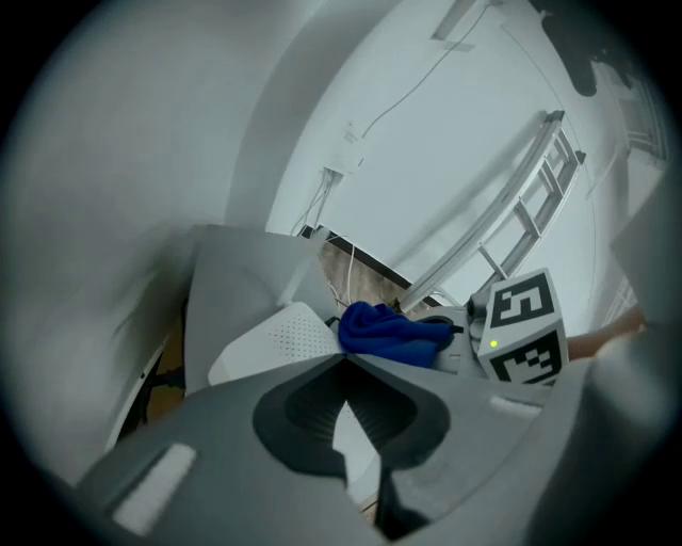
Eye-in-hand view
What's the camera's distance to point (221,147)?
20.2 cm
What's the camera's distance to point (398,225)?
104.6 cm
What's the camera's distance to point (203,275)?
17.7 cm
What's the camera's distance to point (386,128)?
69.3 cm
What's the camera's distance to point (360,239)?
114.0 cm
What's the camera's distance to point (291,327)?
16.5 cm
